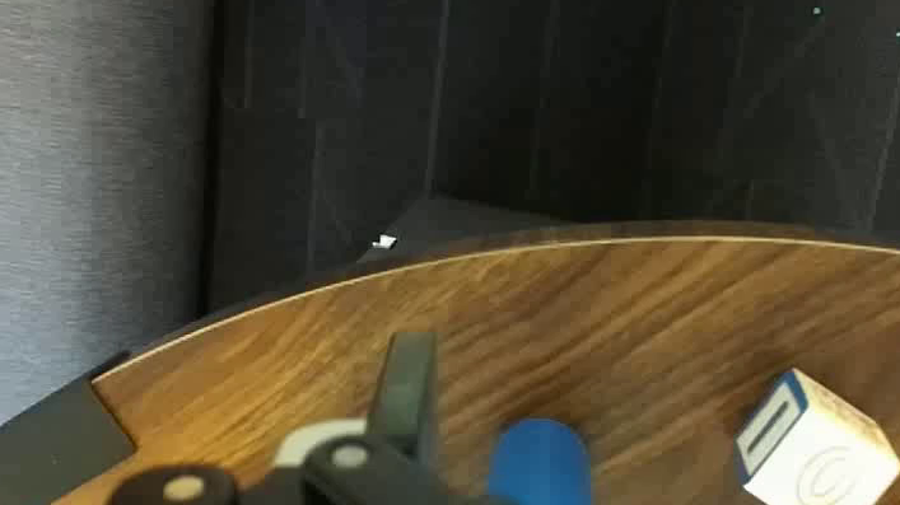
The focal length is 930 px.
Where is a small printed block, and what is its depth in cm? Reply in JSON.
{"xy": [817, 461], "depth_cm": 24.3}
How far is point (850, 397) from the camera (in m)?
0.268
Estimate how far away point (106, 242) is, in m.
0.753
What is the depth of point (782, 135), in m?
1.111
